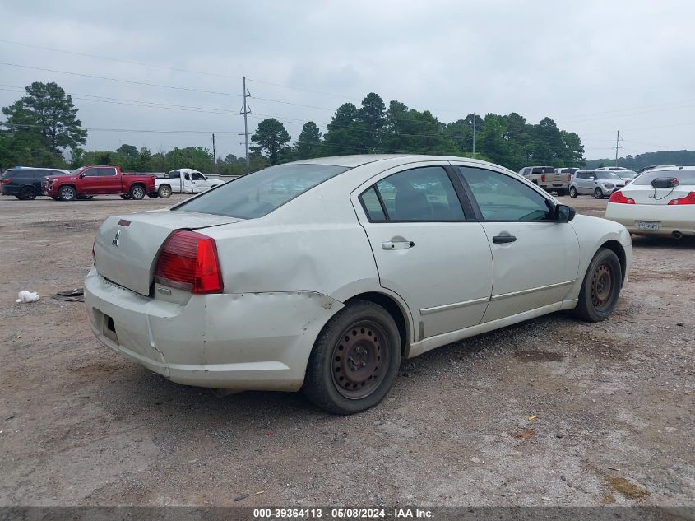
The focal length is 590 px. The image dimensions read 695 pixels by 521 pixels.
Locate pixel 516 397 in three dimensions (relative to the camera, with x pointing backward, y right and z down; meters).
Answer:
(-3.73, 1.06, 0.87)

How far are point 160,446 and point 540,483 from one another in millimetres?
1938

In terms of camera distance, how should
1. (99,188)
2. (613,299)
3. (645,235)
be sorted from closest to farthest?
(613,299), (645,235), (99,188)

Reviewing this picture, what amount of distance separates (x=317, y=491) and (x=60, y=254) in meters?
8.61

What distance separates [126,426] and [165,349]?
684mm

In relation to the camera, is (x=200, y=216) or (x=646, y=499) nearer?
(x=646, y=499)

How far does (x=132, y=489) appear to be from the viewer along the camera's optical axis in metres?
2.74

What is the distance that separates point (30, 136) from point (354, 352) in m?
81.9

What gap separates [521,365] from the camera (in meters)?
4.30

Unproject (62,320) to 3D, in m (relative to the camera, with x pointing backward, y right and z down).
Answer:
(-5.62, -2.71, 0.57)

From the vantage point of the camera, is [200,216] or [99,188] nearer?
[200,216]

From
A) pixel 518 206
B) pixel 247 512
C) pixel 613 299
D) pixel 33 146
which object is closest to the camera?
pixel 247 512

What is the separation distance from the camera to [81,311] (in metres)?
5.94

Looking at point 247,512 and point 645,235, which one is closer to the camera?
point 247,512

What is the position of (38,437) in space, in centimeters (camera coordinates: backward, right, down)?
(-324, -170, 97)

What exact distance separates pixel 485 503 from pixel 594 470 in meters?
0.64

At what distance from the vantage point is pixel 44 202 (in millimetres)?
25703

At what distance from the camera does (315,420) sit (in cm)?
343

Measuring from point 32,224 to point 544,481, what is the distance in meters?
15.4

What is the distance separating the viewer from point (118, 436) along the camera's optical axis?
10.7ft

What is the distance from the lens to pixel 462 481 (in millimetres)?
2781

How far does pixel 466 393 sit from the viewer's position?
12.5 ft

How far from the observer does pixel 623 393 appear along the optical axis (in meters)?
3.77
